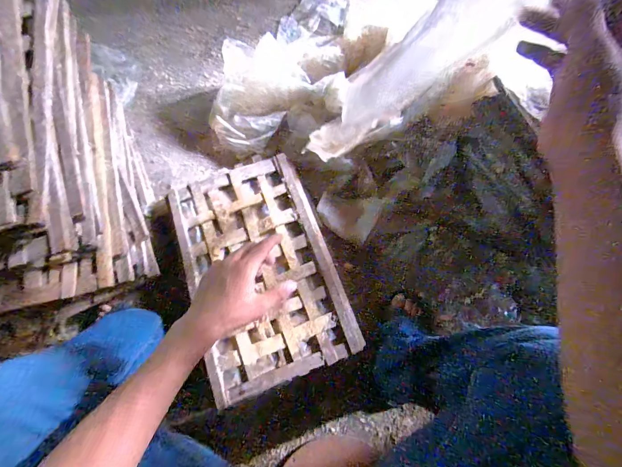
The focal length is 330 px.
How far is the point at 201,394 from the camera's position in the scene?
0.67 m

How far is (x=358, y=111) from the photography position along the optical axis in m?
0.85

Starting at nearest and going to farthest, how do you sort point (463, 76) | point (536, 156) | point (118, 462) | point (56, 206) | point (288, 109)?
point (118, 462) → point (56, 206) → point (536, 156) → point (463, 76) → point (288, 109)

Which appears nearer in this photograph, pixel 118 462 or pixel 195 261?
pixel 118 462

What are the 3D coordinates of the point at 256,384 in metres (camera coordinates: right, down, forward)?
(-0.114, 0.319, 0.695)

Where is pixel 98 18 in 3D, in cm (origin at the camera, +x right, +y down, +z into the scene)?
(-67.4, -68.2, 104.3)

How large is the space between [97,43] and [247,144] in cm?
60.4

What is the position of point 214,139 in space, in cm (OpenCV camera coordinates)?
(-29.1, -28.4, 99.2)

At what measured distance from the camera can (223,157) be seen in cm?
97.6

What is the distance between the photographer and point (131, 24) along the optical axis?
3.514ft

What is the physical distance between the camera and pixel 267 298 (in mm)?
408

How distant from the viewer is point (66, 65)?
0.68 meters

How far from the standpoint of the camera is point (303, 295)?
29.74 inches

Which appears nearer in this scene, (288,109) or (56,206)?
(56,206)

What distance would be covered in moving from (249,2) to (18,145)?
1022mm

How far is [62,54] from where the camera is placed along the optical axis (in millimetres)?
671

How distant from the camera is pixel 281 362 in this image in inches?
28.00

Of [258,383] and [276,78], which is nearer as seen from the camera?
[258,383]

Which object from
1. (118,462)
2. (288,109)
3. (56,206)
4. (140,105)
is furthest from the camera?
(140,105)

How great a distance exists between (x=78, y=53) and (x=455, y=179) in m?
0.90

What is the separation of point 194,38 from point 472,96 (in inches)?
36.26

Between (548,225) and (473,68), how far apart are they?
411 millimetres

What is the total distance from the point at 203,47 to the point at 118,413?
1163 mm
